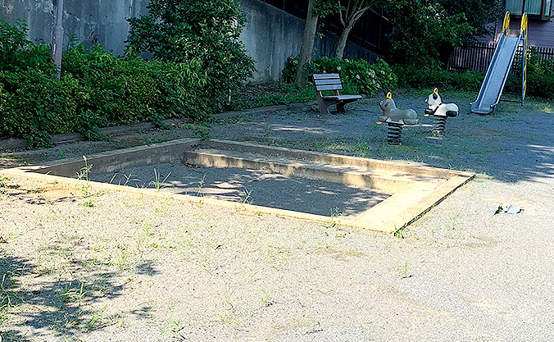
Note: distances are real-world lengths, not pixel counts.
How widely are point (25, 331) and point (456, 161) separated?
740 cm

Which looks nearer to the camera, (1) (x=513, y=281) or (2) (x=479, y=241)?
(1) (x=513, y=281)

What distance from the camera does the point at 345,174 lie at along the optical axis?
907cm

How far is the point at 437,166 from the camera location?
1004cm

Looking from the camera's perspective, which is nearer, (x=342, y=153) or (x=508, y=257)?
(x=508, y=257)

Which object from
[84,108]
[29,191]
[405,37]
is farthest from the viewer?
[405,37]

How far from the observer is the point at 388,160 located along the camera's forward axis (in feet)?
32.9

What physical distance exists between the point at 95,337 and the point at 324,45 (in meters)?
19.9

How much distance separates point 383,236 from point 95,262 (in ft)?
7.53

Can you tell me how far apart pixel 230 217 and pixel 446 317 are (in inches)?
98.9

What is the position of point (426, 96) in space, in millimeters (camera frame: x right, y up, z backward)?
(4675, 2329, -23795)

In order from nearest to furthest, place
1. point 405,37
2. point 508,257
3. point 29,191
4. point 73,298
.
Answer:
1. point 73,298
2. point 508,257
3. point 29,191
4. point 405,37

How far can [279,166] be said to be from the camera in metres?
9.48

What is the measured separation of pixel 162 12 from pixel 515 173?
6562 millimetres

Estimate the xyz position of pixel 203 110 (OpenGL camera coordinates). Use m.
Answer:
(-1.15, 0.97, -12.52)

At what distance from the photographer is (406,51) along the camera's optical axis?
28.8 metres

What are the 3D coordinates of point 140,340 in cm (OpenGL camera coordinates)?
(-69, -87, -415)

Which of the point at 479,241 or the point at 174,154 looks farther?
the point at 174,154

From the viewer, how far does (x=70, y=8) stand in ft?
39.8

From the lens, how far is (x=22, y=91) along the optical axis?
858cm

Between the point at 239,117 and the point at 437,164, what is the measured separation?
4.54 meters

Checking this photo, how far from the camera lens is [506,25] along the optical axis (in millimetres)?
23629

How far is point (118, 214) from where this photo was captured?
6570 millimetres
